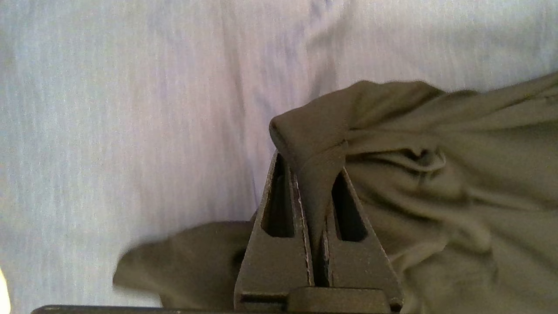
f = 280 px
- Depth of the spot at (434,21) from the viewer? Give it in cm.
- 21.5 cm
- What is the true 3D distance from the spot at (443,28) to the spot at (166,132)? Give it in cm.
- 22.0 cm
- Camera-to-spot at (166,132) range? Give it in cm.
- 18.9 cm
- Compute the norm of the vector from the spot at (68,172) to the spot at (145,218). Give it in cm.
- 5.7 cm
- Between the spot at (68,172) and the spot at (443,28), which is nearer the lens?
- The spot at (68,172)
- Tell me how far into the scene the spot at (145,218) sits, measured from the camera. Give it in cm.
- 18.6 cm
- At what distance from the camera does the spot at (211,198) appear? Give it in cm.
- 19.3 cm
